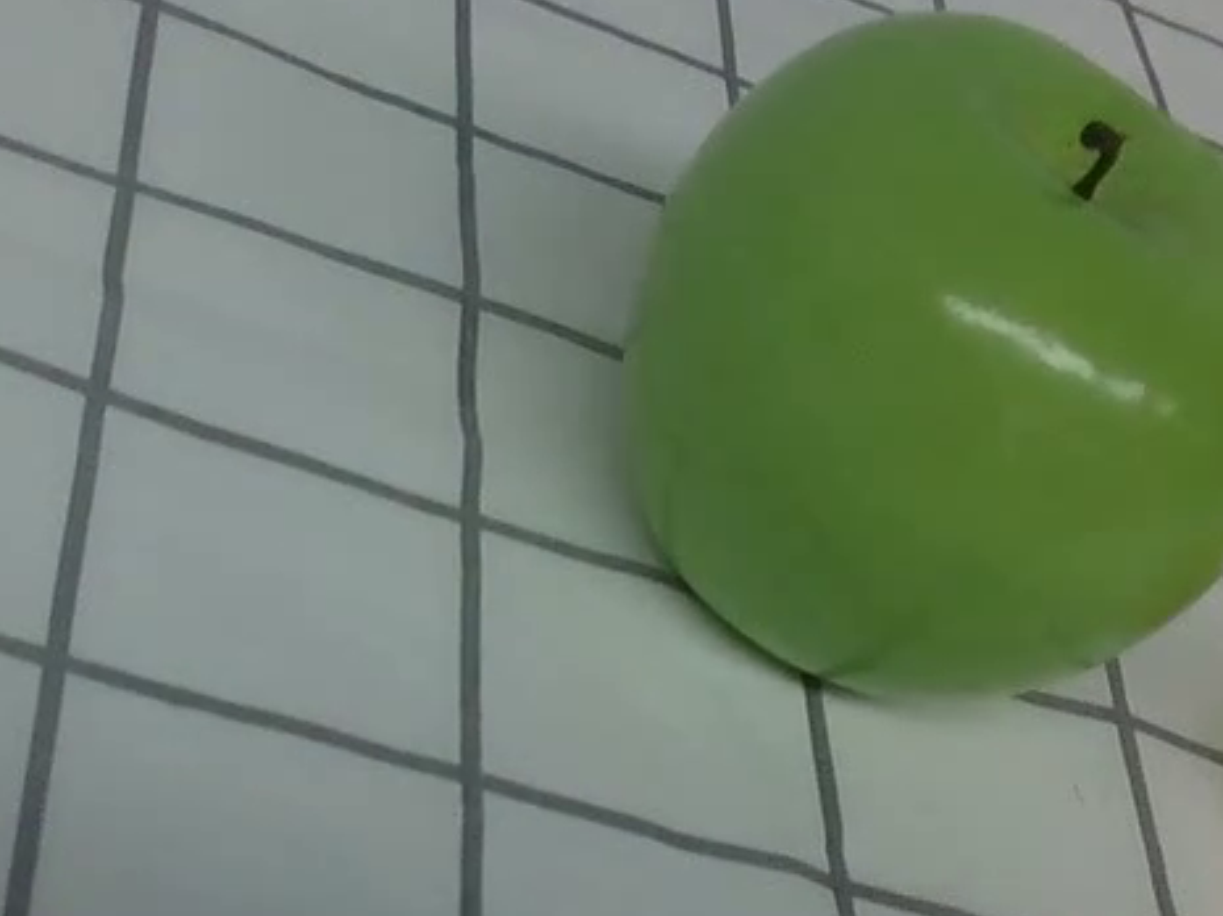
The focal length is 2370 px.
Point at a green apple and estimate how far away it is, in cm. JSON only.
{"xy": [977, 293], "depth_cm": 25.2}
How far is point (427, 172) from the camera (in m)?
0.33
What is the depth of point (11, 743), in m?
0.24
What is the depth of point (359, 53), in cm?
34.0
